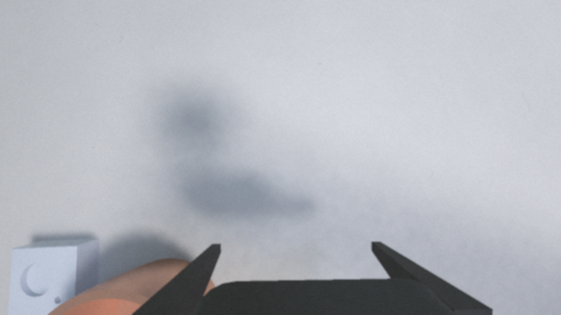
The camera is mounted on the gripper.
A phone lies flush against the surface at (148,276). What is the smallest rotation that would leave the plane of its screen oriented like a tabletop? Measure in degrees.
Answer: 85
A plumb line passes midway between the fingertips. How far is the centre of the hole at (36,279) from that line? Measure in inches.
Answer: 7.9
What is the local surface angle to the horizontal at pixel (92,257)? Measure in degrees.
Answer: 90
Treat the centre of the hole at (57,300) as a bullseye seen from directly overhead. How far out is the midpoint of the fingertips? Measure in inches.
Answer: 7.3
